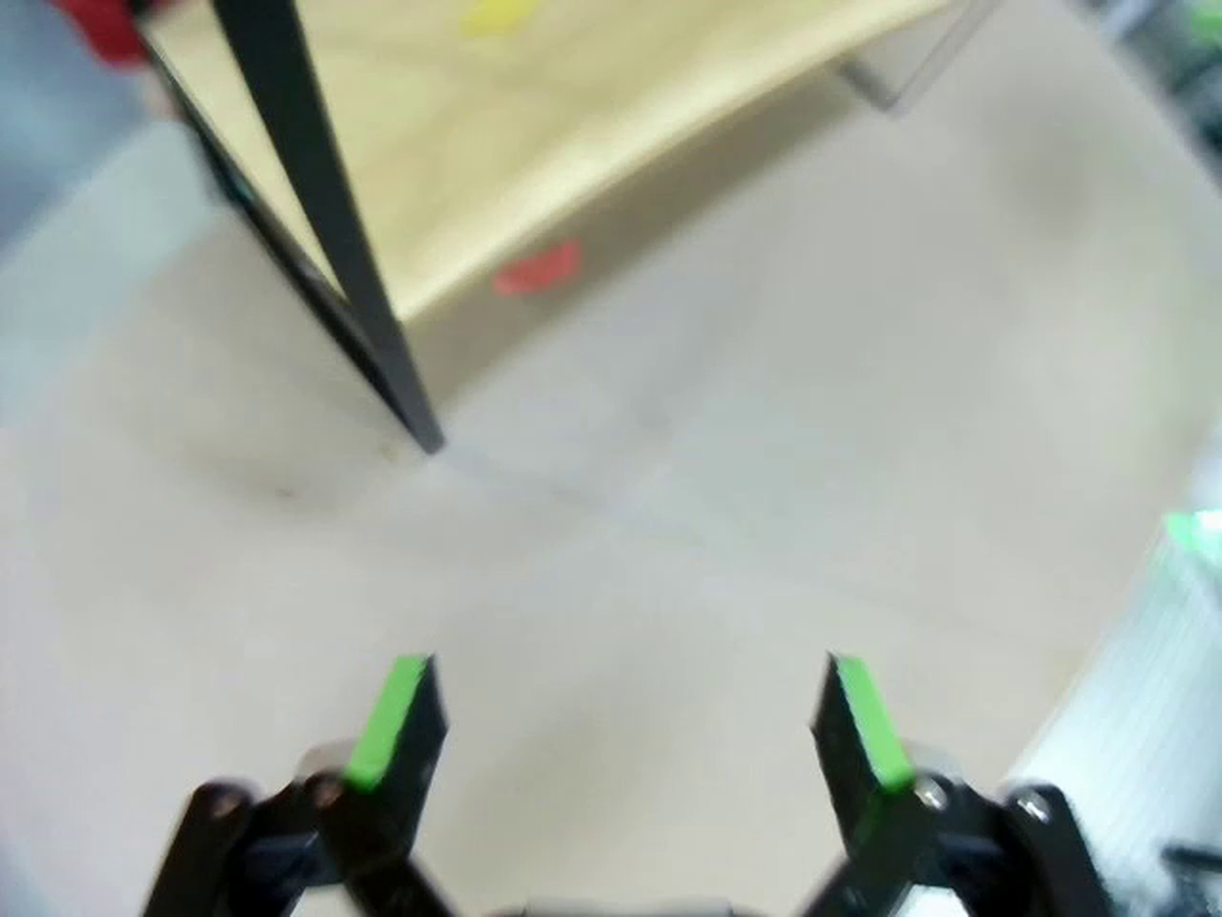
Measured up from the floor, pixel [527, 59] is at 16 cm.
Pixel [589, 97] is 16 cm above the floor.
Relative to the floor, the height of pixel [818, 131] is 0 cm.
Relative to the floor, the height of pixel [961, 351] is 0 cm.
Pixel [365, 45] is 16 cm above the floor.
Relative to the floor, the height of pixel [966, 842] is 27 cm.
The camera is 36 cm above the floor.
